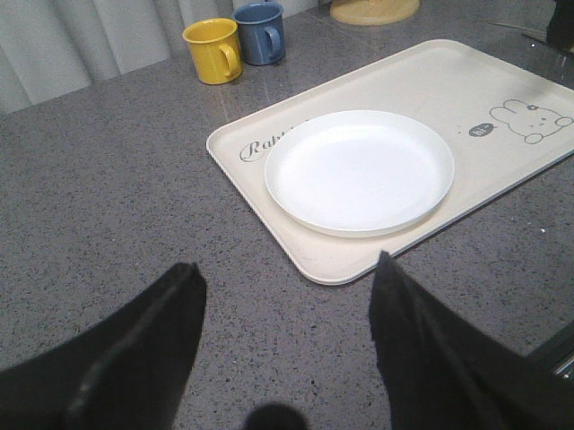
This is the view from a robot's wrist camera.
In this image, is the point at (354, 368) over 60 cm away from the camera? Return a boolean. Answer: false
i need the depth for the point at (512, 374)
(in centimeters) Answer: 7.0 cm
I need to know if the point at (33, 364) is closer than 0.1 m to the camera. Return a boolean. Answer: true
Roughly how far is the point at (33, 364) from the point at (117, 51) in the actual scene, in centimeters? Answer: 67.8 cm
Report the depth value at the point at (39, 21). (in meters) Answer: 0.592 m
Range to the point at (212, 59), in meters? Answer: 0.598 m
